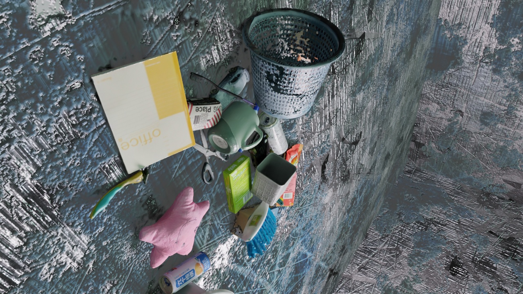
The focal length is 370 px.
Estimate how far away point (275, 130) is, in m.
1.041
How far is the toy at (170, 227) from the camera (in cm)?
84.7
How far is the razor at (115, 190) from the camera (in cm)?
69.1
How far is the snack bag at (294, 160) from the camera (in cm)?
126.1
